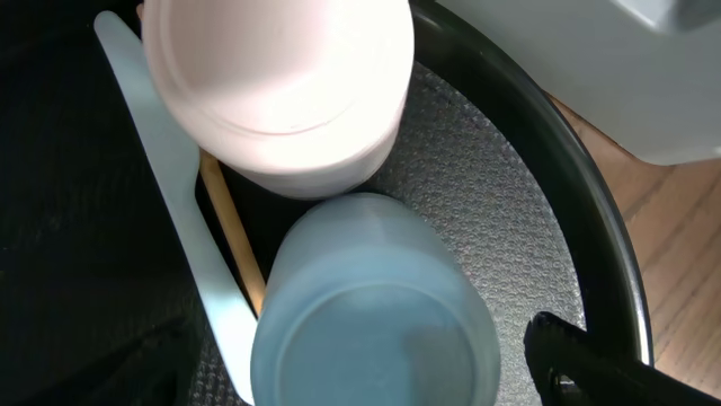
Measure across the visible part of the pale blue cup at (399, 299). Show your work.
Physical size ≈ 5.0 cm
Endpoints: (265, 299), (482, 299)
Size in the image = 482 − 265 = 217 px
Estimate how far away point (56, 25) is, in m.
0.144
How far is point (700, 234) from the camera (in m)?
0.175
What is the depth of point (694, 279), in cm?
17.6
